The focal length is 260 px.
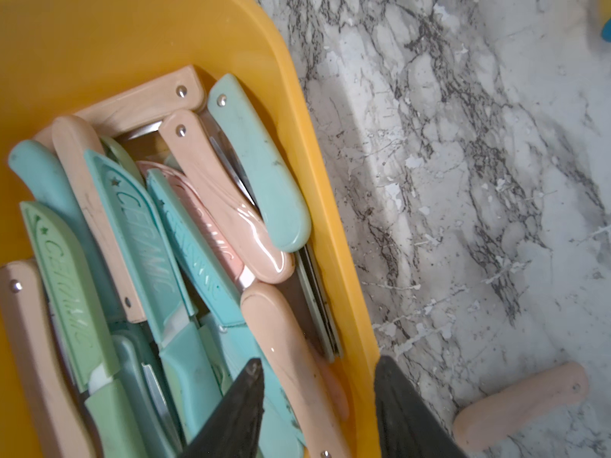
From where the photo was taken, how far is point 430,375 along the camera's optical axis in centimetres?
16.9

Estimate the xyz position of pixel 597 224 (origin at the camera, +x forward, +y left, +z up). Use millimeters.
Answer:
(182, -215, 3)

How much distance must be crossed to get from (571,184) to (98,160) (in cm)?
29.2

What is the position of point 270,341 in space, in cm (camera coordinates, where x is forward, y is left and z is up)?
(12.7, 1.7, -5.1)

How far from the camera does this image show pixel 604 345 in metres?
0.181

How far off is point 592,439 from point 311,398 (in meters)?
0.220

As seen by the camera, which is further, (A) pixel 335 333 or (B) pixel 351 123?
(B) pixel 351 123

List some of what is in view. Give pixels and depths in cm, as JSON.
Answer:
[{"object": "pink knife", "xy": [280, 336], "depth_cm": 12.5}]

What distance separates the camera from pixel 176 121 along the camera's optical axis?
0.134 metres

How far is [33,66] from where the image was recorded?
0.372ft

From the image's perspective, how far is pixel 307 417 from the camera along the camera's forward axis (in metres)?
0.126

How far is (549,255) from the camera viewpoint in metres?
0.178

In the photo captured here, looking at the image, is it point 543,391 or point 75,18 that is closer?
point 75,18

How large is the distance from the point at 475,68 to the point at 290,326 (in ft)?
0.661

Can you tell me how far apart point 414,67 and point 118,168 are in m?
0.184

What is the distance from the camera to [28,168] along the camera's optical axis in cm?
12.4

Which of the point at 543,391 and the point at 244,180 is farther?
the point at 543,391

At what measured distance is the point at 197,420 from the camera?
0.127m
